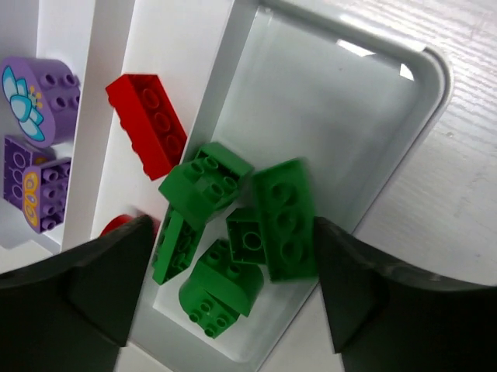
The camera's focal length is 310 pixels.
sideways move to the white tray seen at (431, 65):
81 mm right
the white tray seen at (431, 65) distance along gripper axis:
34 mm
